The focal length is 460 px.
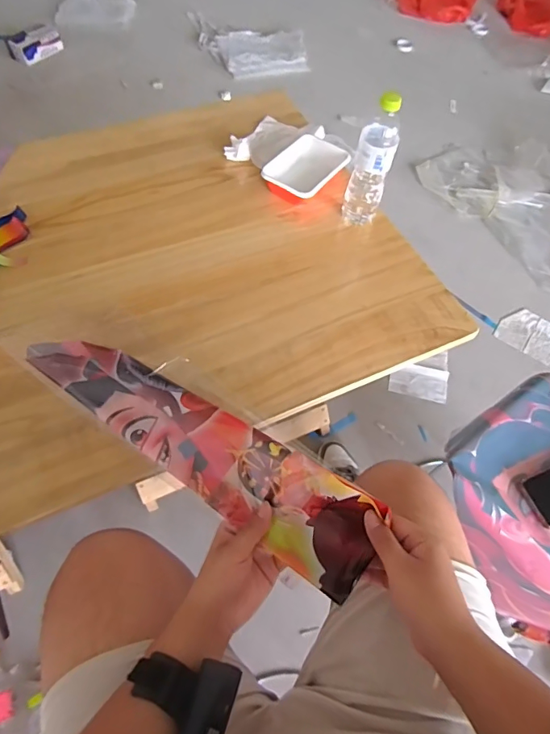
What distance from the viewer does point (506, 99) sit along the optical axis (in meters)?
2.063

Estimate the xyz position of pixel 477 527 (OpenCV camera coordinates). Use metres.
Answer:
(0.321, 0.255, 0.720)

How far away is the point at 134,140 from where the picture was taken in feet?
2.987

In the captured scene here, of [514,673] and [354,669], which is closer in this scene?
[514,673]

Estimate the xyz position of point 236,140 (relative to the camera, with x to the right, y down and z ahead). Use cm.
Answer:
(-7.6, -44.8, 90.2)

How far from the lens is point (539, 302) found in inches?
56.33

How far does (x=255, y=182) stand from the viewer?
0.892 metres

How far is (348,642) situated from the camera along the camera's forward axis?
19.61 inches

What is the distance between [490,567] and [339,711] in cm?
43.3

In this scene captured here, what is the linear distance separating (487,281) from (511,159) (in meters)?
0.681

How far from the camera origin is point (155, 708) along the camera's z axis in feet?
1.303

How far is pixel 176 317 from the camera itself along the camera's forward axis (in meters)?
0.722

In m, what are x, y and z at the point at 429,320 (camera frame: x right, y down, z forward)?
(0.259, -0.078, 0.762)

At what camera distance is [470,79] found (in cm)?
211.5

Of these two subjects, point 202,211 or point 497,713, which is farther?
point 202,211

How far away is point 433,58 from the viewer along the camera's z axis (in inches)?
86.68

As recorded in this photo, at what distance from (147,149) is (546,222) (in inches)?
54.23

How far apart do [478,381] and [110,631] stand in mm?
1128

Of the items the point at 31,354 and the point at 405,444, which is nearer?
the point at 31,354

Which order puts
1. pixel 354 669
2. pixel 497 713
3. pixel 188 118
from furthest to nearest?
pixel 188 118 → pixel 354 669 → pixel 497 713

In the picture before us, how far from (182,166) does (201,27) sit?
1.899m

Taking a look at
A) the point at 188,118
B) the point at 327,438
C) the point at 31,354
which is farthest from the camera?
the point at 327,438

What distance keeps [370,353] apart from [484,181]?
52.15 inches
